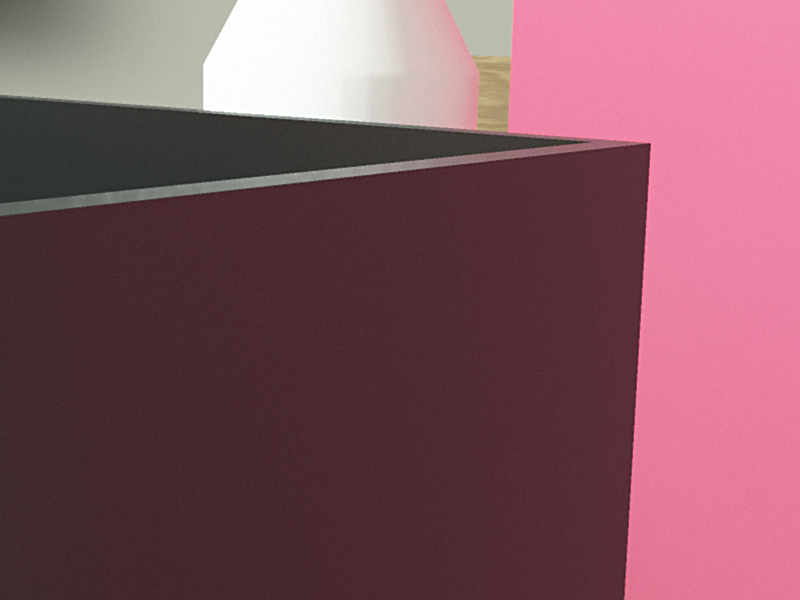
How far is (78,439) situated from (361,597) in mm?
86

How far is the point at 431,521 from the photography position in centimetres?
30.4

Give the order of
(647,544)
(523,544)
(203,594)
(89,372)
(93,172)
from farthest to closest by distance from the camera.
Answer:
(647,544) → (93,172) → (523,544) → (203,594) → (89,372)

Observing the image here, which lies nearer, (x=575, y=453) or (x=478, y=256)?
(x=478, y=256)

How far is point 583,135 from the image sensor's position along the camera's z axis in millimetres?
853

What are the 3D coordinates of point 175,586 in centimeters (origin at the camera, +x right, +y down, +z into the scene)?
(-3.6, 4.6, 24.2)

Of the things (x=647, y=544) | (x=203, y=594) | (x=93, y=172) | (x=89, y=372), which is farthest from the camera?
(x=647, y=544)

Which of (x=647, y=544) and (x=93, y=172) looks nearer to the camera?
(x=93, y=172)

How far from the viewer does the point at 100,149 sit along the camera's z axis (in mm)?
462

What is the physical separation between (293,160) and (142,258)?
196 millimetres

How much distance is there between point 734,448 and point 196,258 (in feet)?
1.797

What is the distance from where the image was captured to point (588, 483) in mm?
362

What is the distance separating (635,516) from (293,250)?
601 millimetres

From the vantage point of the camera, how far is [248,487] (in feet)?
0.833

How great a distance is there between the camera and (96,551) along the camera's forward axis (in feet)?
0.740

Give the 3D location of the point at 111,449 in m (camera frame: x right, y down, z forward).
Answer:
(-0.044, 0.023, 0.225)

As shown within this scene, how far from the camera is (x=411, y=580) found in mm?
301

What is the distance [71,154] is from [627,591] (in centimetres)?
48.1

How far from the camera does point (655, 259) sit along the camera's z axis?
2.605 ft

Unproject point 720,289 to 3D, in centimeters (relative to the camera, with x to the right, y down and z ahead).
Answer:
(16.0, -0.5, 74.4)

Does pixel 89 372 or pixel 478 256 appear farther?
pixel 478 256

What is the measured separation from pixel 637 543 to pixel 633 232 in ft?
1.602

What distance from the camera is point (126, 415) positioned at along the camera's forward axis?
0.227 meters
